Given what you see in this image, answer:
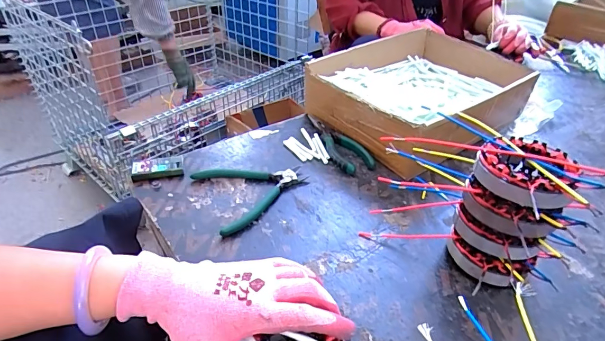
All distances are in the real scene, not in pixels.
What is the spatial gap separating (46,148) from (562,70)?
1755 millimetres

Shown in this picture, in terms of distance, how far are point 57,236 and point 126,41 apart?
4.448ft

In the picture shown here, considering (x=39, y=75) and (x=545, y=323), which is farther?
(x=39, y=75)

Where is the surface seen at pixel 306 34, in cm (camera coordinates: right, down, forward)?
(1.5, -49.7, 140.7)

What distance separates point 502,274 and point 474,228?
0.053 meters

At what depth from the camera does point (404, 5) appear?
1.045m

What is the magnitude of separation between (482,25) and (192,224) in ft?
3.287

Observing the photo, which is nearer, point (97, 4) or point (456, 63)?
point (456, 63)

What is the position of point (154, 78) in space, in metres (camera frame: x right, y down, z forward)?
(-0.627, -0.391, 1.628)

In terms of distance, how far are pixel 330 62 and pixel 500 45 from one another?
0.455 m

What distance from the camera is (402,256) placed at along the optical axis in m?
0.429

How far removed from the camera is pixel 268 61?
1.558m

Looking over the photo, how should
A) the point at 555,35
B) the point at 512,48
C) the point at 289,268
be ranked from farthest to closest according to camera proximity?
1. the point at 555,35
2. the point at 512,48
3. the point at 289,268

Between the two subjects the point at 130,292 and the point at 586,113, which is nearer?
the point at 130,292

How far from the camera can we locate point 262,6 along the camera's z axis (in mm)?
1438

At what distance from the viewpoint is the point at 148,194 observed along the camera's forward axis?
49.6 centimetres

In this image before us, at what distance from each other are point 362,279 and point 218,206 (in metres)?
0.196

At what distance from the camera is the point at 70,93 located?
1.146m

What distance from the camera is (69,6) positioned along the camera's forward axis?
130.4 cm

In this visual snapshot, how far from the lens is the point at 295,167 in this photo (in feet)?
1.759

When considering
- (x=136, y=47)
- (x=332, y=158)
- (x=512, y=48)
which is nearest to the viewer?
(x=332, y=158)

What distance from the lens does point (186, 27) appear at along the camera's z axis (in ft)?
5.327

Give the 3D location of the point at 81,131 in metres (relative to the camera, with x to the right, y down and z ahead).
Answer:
(-0.689, -0.123, 1.198)
